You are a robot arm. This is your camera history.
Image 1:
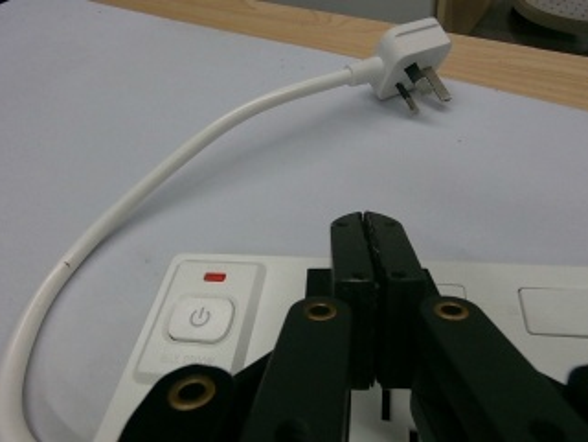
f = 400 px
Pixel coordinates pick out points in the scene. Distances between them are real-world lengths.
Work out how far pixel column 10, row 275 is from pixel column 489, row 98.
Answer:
Approx. 237 mm
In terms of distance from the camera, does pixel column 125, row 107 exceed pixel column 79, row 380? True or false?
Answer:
True
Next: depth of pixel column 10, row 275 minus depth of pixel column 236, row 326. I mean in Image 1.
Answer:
Approx. 62 mm
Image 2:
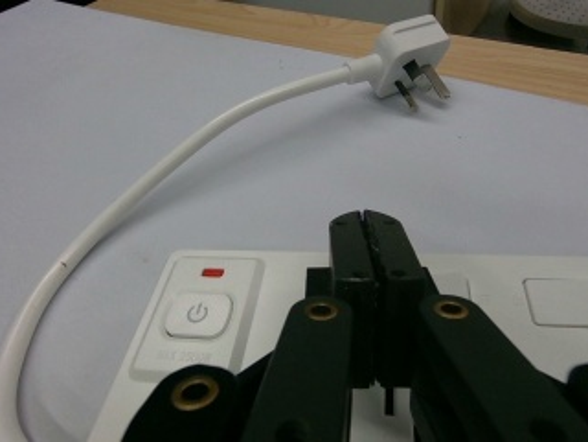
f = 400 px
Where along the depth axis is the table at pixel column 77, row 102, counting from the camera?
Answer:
Approx. 267 mm
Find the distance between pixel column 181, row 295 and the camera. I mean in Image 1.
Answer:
Approx. 122 mm
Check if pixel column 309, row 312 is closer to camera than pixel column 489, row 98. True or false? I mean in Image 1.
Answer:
True
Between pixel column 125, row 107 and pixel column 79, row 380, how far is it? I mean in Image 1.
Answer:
Approx. 169 mm
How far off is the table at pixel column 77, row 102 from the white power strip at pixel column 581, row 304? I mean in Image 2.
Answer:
Approx. 289 mm
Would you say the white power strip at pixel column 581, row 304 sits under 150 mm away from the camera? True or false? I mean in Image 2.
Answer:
True
